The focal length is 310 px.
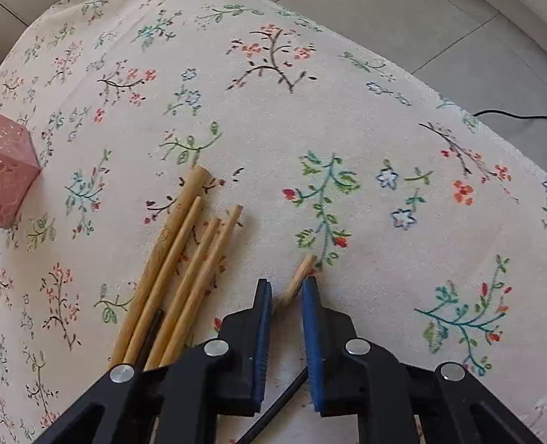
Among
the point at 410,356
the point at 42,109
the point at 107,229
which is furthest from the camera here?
the point at 42,109

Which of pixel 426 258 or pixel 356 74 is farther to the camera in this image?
pixel 356 74

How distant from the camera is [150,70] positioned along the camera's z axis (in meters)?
0.172

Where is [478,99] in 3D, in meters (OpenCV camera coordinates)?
(0.308, -0.185, 0.362)

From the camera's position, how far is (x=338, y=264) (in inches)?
4.88

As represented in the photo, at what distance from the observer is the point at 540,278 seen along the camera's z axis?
0.323ft

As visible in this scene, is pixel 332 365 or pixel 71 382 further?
pixel 71 382

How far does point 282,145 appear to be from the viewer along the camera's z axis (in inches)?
5.47

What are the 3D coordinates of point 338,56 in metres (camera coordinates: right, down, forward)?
(0.034, -0.090, 0.147)

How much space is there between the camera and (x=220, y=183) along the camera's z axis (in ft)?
0.472

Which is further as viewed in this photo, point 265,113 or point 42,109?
point 42,109

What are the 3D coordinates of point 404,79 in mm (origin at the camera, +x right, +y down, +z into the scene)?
(76, -84, 154)

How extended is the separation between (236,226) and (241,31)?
0.385 feet

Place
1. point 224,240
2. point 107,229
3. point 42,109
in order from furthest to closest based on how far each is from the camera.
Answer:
point 42,109
point 107,229
point 224,240

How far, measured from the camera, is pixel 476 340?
10.3 cm

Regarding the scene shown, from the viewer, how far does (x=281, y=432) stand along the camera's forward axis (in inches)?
4.62

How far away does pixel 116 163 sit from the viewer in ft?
0.538

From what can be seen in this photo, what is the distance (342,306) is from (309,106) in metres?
0.092

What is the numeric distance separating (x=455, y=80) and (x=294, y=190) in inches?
16.31

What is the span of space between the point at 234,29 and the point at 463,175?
0.151 metres

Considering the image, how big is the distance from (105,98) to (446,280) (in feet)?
0.751

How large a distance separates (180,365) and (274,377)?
0.212ft

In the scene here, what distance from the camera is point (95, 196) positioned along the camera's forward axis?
0.165m
